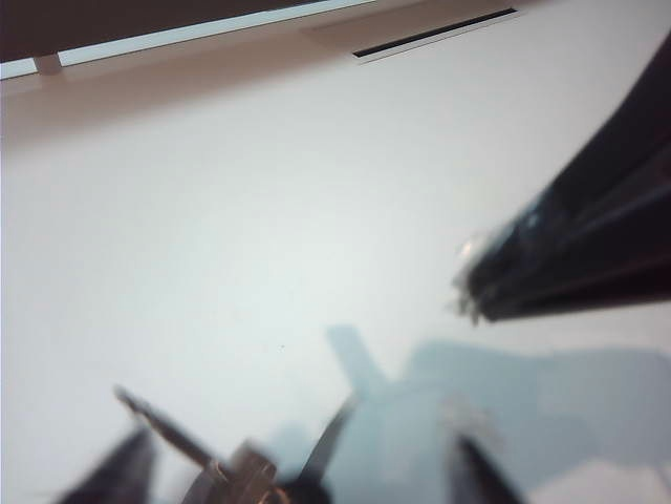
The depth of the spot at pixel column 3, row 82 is 0.477 m.
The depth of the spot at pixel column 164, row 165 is 0.415 m.
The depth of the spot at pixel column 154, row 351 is 0.290 m.
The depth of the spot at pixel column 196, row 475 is 0.243 m.
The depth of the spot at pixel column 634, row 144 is 0.071 m.
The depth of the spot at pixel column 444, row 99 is 0.560 m.
